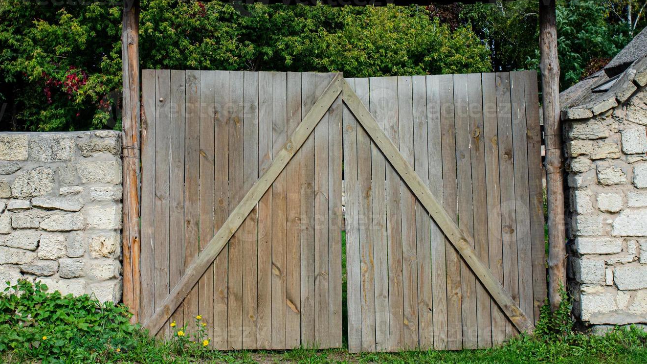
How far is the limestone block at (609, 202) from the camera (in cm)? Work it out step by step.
Edges: (597, 202), (622, 202)
Physical size ≈ 19.0 cm
Size in pixels = 622 − 597 = 25 px
Focal length ≈ 510 px
Distance = focal length × physical size ÷ size in pixels = 510 × 19.0 ÷ 25 = 387.6 cm
